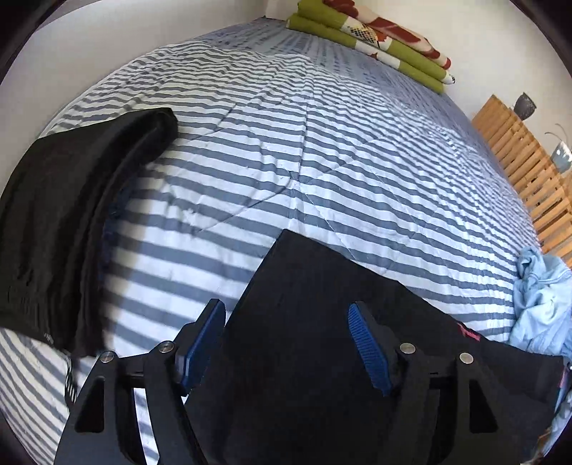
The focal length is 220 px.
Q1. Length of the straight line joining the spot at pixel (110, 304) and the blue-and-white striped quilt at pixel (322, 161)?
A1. Approximately 236 millimetres

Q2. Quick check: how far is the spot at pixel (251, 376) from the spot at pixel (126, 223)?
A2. Approximately 151 millimetres

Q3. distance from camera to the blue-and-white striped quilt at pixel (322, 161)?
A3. Approximately 220 millimetres

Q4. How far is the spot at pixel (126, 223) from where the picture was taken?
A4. Approximately 143 millimetres

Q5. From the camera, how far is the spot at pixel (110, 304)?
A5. Approximately 116 millimetres

